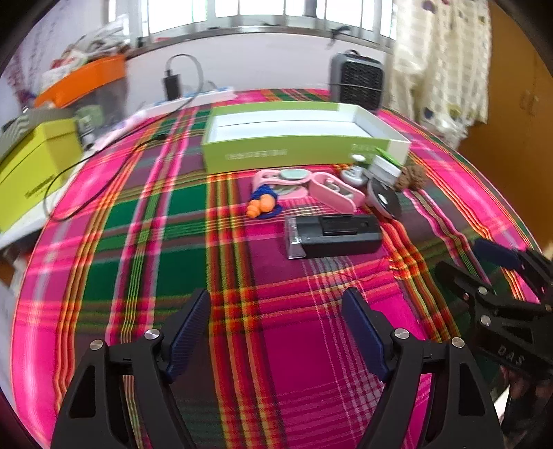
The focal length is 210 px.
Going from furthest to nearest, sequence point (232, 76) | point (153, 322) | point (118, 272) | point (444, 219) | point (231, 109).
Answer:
point (232, 76)
point (231, 109)
point (444, 219)
point (118, 272)
point (153, 322)

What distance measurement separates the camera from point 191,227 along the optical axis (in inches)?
6.28

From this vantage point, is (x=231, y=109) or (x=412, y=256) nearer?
(x=412, y=256)

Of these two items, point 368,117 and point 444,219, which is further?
point 368,117

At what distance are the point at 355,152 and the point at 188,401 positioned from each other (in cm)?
25.9

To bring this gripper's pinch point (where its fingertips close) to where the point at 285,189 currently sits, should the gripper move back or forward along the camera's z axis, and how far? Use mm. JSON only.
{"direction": "forward", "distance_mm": 48}

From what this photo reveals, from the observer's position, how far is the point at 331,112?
304 mm

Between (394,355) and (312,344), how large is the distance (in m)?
0.050

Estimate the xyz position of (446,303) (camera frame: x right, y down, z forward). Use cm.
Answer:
(12.4, 5.0, 11.3)

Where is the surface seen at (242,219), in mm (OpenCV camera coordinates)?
(-27, -12, 164)

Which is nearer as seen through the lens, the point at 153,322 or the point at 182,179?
the point at 153,322

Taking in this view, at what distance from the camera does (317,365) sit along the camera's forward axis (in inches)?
3.75

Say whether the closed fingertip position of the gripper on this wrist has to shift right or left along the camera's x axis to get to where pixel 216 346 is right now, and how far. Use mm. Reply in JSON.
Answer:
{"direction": "left", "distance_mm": 33}

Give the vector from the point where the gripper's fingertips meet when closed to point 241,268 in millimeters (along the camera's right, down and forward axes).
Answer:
(-22, -13, 5)

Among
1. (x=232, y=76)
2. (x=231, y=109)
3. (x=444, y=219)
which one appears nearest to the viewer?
(x=444, y=219)

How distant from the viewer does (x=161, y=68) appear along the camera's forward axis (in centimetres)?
42.6

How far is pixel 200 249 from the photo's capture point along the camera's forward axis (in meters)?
0.146

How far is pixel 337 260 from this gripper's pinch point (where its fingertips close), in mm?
46

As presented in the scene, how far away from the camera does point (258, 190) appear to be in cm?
16.0

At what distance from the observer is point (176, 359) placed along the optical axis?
0.063 meters

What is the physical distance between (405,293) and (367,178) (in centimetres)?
11.5

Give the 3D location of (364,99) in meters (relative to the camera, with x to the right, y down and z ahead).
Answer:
(0.174, -0.268, 0.333)

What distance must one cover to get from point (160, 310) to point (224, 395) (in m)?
0.065

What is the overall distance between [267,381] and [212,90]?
0.581 m

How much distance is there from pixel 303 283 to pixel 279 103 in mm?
279

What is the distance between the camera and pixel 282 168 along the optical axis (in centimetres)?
21.2

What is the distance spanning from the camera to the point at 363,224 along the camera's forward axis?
0.136m
